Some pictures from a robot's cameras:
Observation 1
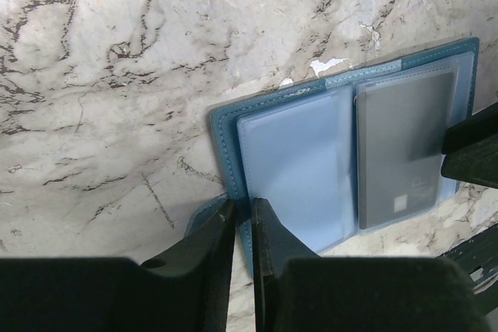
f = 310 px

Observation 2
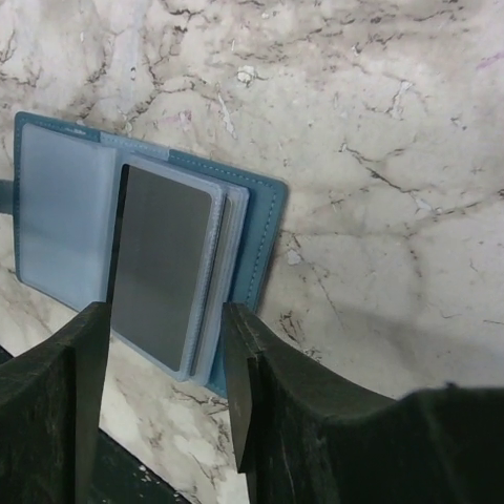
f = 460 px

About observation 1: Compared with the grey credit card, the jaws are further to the left in the image.
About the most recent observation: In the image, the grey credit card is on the left.
